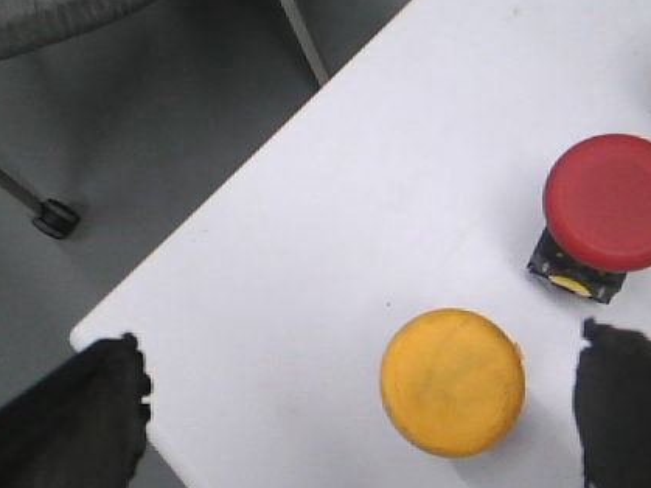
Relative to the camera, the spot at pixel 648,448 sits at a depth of 10 cm.
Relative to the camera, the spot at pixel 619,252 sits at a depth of 20 cm.
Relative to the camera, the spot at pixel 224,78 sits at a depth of 115 cm.
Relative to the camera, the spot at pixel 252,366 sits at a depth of 29 cm.
